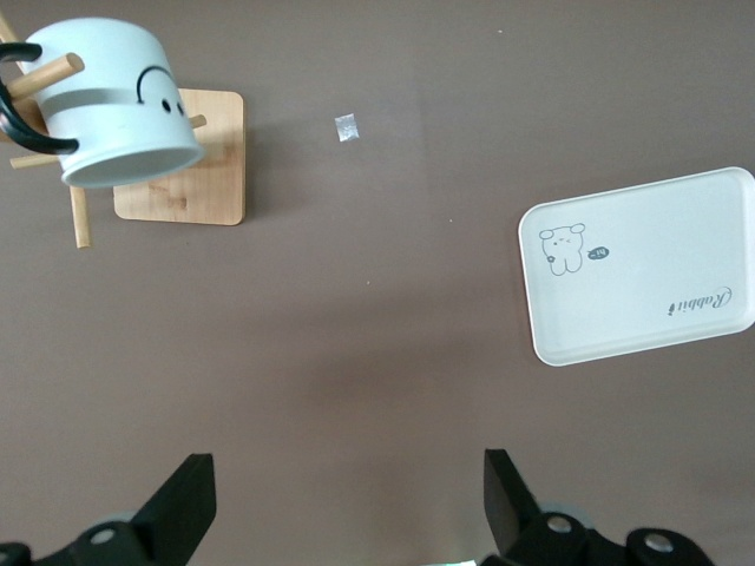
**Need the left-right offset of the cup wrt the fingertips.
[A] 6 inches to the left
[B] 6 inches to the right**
A

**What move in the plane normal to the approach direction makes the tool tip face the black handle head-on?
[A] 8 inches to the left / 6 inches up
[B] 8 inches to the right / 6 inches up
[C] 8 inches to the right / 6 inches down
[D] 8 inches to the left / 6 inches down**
A

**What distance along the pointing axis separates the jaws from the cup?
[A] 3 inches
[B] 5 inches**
B

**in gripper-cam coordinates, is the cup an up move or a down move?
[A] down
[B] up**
B

